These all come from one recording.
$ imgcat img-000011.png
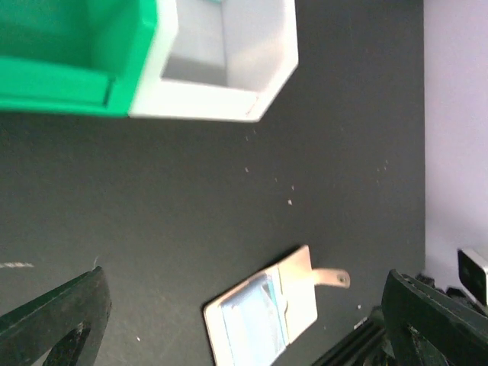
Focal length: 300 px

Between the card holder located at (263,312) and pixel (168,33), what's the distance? 0.274 meters
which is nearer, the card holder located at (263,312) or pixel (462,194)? the card holder located at (263,312)
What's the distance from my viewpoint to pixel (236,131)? 0.299 meters
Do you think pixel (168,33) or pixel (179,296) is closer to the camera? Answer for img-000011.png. pixel (168,33)
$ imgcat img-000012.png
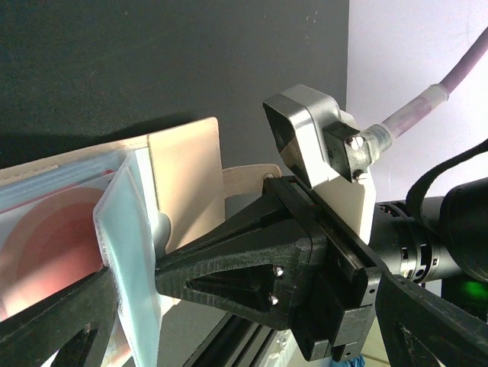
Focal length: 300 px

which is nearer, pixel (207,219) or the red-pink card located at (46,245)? the red-pink card located at (46,245)
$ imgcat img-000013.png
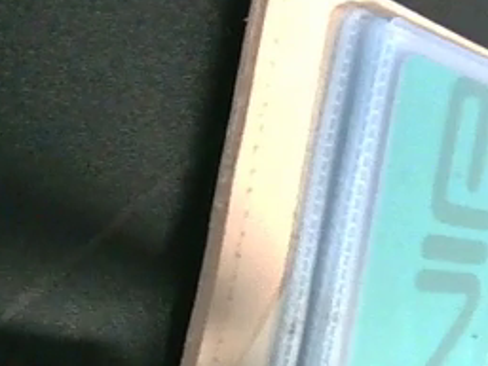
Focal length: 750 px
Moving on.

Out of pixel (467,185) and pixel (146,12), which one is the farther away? pixel (467,185)
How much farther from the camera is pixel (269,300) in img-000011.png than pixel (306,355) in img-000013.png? 0.217 meters
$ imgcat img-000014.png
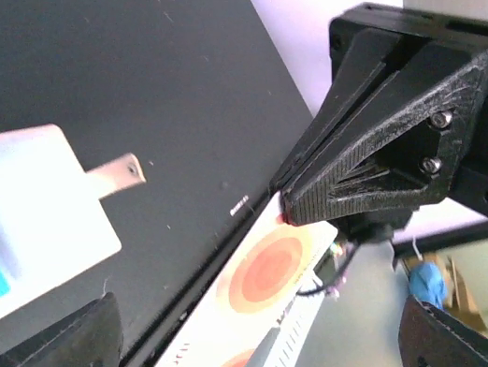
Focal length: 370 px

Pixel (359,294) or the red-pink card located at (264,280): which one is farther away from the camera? pixel (359,294)
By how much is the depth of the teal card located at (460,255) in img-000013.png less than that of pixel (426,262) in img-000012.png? 0.049 meters
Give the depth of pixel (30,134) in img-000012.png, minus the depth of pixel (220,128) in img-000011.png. -0.178 meters
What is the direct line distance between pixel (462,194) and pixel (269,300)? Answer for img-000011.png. 0.626 meters
